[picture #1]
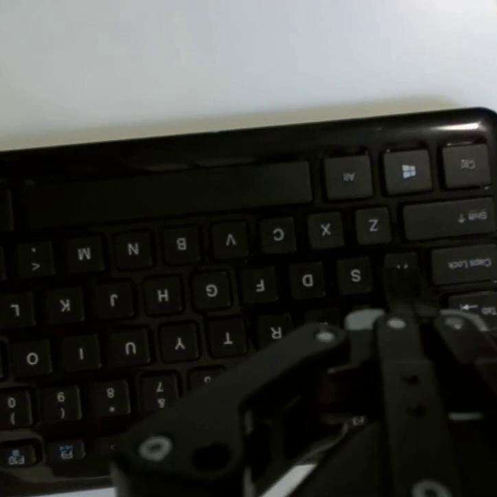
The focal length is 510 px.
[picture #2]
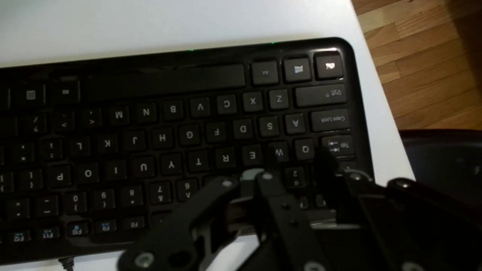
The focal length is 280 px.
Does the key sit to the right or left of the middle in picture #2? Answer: left
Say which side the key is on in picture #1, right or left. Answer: left
